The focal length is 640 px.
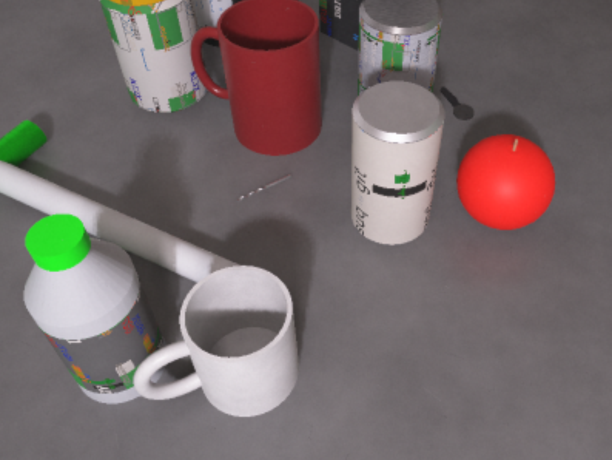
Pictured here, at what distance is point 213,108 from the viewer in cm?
63.9

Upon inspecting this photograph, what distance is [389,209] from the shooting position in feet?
1.587

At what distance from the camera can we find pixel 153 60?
583mm

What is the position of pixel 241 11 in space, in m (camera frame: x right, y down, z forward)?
(-0.057, -0.191, 0.558)

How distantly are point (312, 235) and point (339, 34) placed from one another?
27.5cm

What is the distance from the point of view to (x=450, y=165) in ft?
1.891

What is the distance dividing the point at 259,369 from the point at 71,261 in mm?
124

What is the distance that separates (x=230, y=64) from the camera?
20.92 inches

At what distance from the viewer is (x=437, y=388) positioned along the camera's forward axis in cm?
44.3

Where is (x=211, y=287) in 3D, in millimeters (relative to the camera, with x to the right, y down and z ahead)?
(-60, 37, 426)

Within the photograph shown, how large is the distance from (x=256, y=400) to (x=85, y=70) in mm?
430

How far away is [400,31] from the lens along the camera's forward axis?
0.529m

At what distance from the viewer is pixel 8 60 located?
70.0 cm

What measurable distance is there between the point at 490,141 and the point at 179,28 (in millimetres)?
290

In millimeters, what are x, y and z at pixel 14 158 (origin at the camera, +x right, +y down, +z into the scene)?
(-253, -64, 582)

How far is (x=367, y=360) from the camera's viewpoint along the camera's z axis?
1.508 ft
